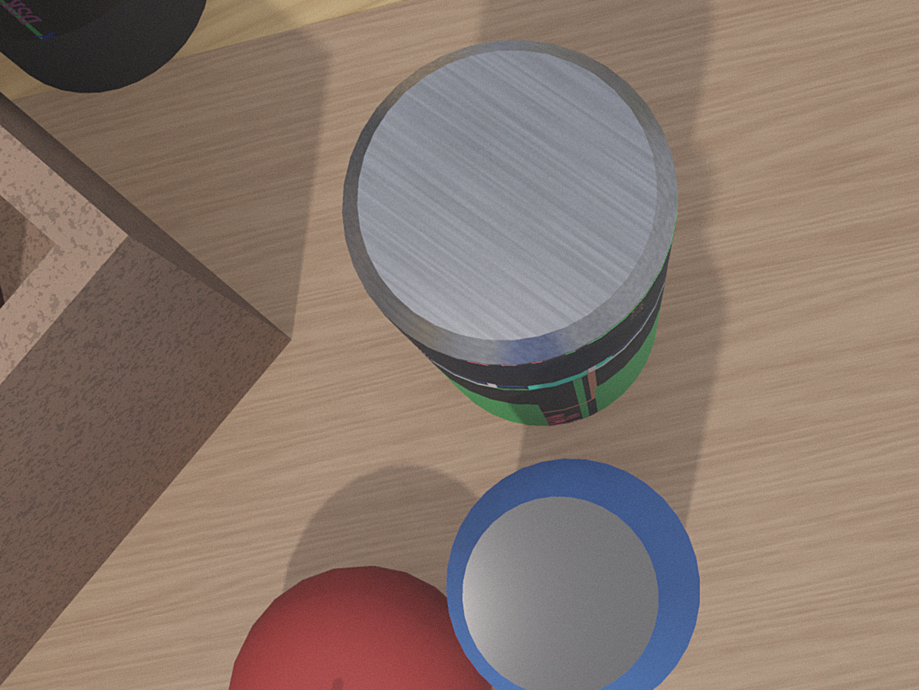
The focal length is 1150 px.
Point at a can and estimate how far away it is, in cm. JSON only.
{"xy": [517, 225], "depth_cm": 22.0}
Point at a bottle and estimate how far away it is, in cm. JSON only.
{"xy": [573, 581], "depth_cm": 17.7}
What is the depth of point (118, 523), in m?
0.334
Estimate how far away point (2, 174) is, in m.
0.239
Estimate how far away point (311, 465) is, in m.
0.343
